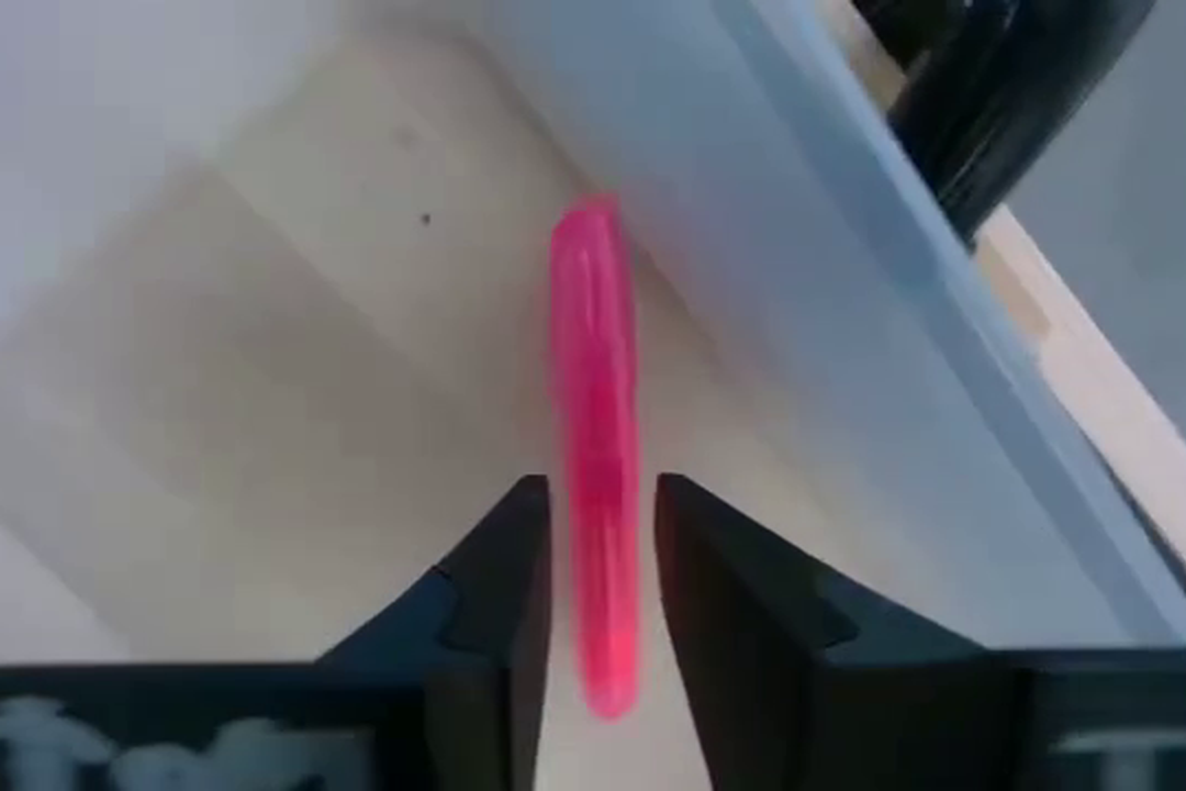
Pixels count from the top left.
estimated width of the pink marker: 13 millimeters
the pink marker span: 91 millimeters
